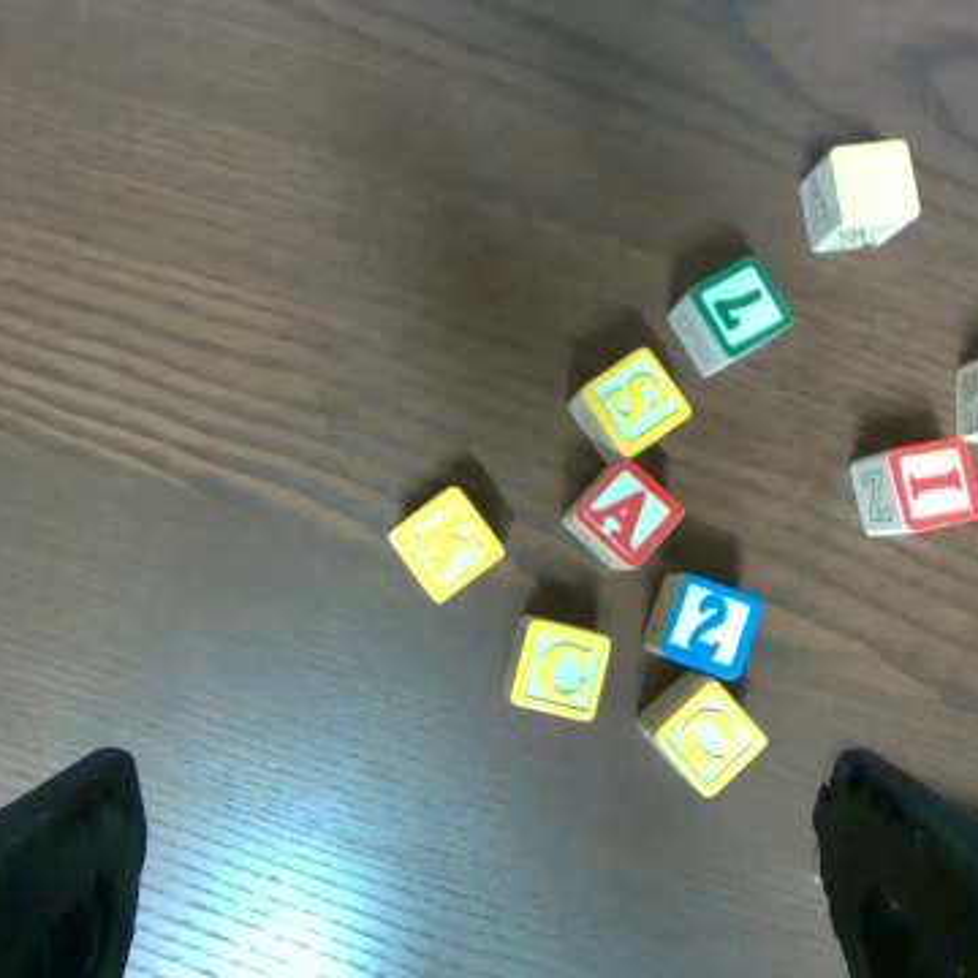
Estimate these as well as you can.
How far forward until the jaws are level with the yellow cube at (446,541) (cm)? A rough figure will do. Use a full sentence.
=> The remaining forward travel before the fingers are even with the yellow cube at (446,541) is 20 centimeters.
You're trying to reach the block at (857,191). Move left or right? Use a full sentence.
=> Measured against the claw, the block at (857,191) lies right.
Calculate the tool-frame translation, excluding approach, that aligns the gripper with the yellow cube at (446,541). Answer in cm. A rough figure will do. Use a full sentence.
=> To center the yellow cube at (446,541) on the tool axis, the gripper moves 1 centimeter to the left and 8 centimeters down.
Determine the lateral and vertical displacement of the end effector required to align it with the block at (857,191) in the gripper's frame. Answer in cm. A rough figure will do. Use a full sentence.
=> The sideways and vertical offset from the gripper's axis to the block at (857,191) is 14 centimeters right and 3 centimeters up.
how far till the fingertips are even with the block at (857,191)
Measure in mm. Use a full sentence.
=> The approach-axis offset between the TCP and the block at (857,191) is 270 millimeters.
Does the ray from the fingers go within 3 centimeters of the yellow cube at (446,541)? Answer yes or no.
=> no
